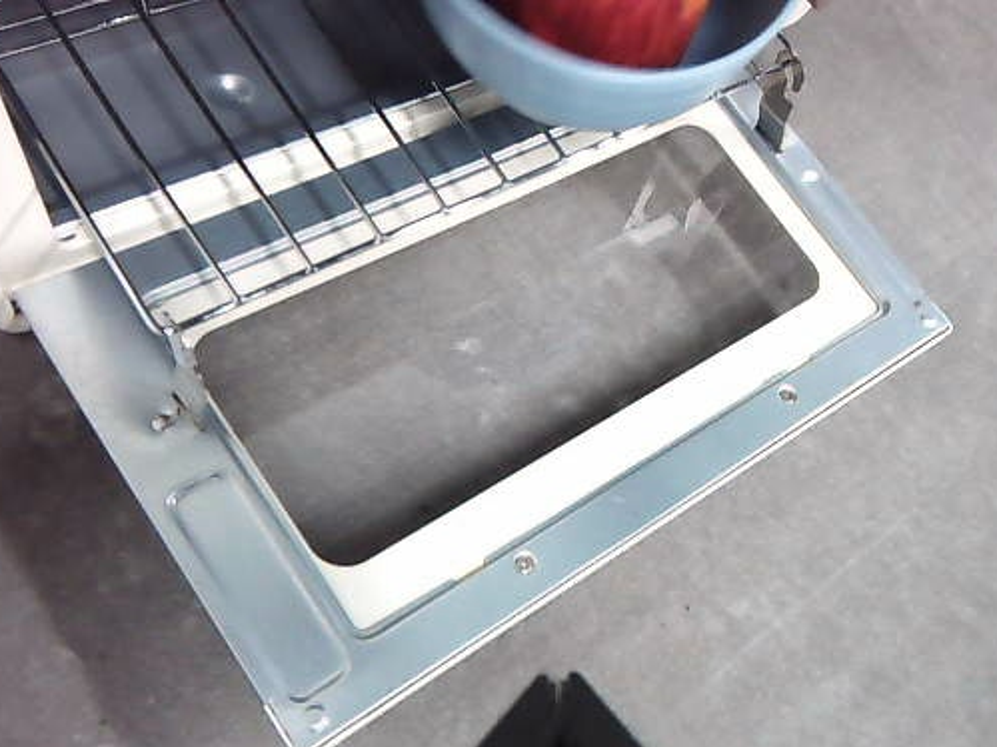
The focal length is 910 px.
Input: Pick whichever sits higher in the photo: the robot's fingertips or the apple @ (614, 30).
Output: the apple @ (614, 30)
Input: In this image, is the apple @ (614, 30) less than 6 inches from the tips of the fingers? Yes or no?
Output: no
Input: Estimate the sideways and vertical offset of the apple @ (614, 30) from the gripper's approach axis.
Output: 0.6 inches right, then 4.0 inches up
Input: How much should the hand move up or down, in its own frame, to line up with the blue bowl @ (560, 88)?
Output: 3.3 inches up
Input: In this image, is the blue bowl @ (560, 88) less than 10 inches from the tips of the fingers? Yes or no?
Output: yes
